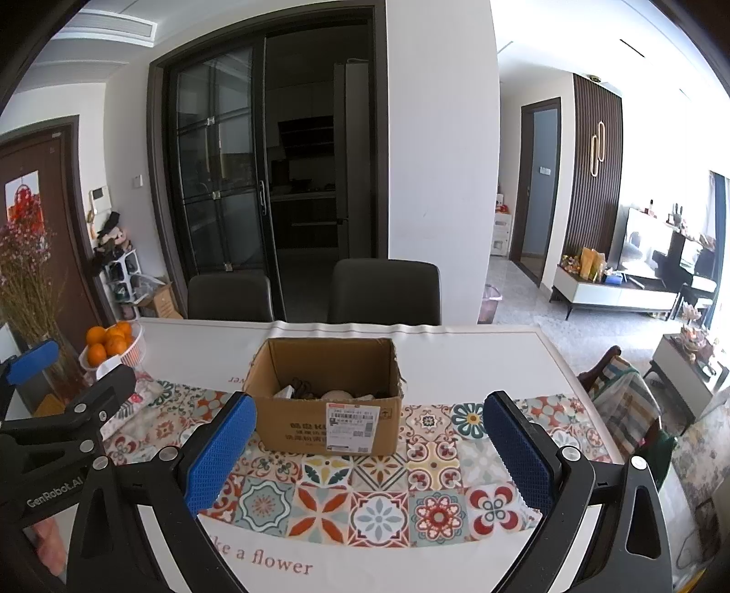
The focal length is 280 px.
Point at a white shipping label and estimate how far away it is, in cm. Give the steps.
Position in the image: (351, 423)
Opposite edges: (326, 426), (375, 430)
Apparent size = sqrt((375 - 326)**2 + (430 - 426)**2) = 49 px
Real size ~ 7.5 cm
Distance from the camera = focal length * real size / apparent size = 280 * 7.5 / 49 = 42.9 cm
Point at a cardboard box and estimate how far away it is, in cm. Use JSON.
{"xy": [356, 365], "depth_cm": 52.9}
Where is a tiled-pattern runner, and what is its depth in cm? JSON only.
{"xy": [445, 489], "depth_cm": 38.9}
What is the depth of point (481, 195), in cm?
137.4
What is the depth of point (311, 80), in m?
2.537
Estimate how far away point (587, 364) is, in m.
1.655
